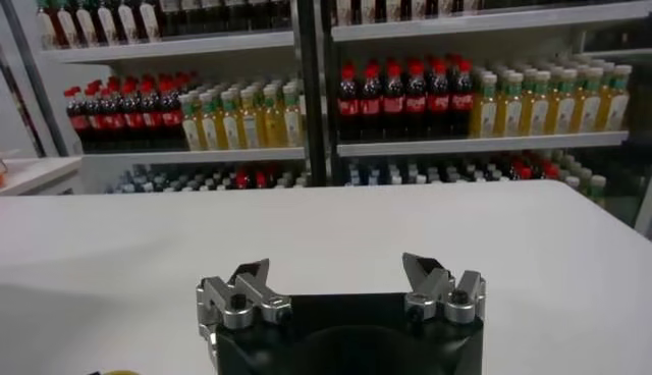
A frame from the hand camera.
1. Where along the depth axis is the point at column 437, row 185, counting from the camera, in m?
The depth is 0.616 meters.
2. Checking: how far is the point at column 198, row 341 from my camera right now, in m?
0.334 meters.
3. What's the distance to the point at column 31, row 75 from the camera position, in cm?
176.1 centimeters.
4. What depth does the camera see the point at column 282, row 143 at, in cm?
Roughly 115.9 centimeters.
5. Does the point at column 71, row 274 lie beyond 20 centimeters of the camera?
yes
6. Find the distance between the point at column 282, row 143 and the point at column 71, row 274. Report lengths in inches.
That's roughly 30.8 inches.
